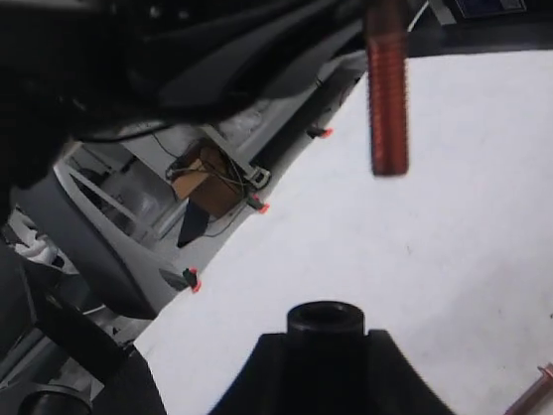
1. Determine the physical width of the cardboard box. (in m)
0.26 metres
2. What is the longest measurement of the cardboard box in m?
0.37 metres
3. Tell which is farther away: the cardboard box or the bolt @ x=552, y=381.
the cardboard box
4. Report the point-to-point distance between the cardboard box @ x=204, y=184 and the bolt @ x=552, y=381. (in m)
2.27 metres
